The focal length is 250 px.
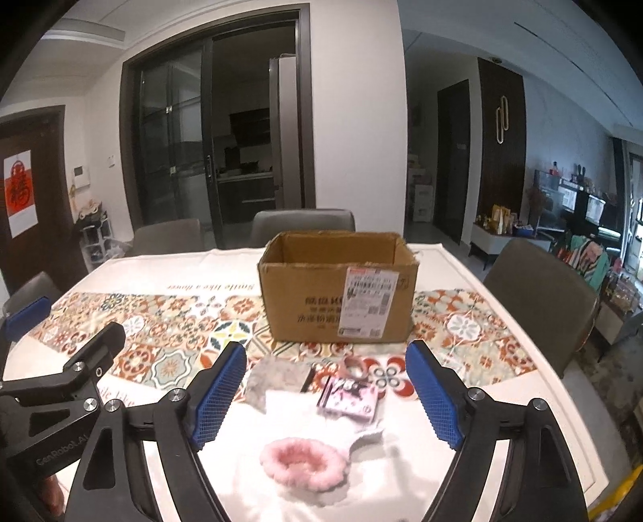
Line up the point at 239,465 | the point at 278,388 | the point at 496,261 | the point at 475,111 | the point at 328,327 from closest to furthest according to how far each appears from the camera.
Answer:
1. the point at 239,465
2. the point at 278,388
3. the point at 328,327
4. the point at 496,261
5. the point at 475,111

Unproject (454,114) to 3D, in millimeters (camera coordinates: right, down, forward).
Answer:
(1633, -2049, 2317)

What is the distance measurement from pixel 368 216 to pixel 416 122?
2786 millimetres

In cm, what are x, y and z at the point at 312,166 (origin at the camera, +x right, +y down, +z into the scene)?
(-8.2, -68.4, 143.0)

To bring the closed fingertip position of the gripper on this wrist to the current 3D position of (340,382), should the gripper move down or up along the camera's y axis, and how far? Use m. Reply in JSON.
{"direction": "down", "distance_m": 0.103}

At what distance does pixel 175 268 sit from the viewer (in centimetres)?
71.0

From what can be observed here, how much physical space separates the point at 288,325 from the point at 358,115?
1388 millimetres

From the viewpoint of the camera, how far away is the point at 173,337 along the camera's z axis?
42.2cm

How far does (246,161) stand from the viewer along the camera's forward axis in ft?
11.045

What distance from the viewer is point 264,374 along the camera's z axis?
334 millimetres

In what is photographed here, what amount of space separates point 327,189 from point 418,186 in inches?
93.02

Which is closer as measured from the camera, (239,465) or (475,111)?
(239,465)

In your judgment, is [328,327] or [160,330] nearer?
[328,327]

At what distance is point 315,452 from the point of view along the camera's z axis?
20.5 cm

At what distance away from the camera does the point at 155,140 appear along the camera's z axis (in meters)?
1.371

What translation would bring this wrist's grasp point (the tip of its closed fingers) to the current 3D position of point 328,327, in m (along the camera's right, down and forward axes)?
(0.004, 0.044, 0.261)

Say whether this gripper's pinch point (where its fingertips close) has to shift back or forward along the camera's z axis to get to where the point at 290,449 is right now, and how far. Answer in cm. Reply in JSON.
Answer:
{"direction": "forward", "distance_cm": 8.0}

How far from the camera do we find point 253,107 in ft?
9.357

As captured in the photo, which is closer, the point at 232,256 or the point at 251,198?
the point at 232,256

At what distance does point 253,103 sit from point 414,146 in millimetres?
2564

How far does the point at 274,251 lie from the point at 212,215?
4.904ft

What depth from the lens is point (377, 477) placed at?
207 millimetres

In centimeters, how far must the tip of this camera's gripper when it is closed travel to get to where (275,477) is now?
17.1

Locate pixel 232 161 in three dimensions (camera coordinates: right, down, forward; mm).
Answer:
(-1443, -1798, 3365)

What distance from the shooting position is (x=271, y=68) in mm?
1284

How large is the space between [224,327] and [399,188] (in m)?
1.396

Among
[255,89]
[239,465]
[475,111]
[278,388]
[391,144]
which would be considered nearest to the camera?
[239,465]
